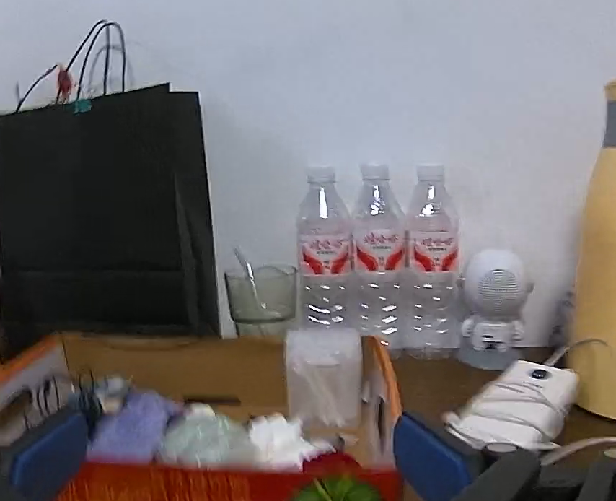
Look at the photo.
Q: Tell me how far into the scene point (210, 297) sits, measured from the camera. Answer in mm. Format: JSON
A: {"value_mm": 649}
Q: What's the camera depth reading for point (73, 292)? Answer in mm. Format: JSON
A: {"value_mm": 581}
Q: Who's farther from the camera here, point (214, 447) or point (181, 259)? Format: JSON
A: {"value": "point (181, 259)"}
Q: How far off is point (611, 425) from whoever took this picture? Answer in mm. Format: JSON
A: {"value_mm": 426}
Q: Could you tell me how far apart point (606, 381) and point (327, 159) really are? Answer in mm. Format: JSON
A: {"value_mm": 395}
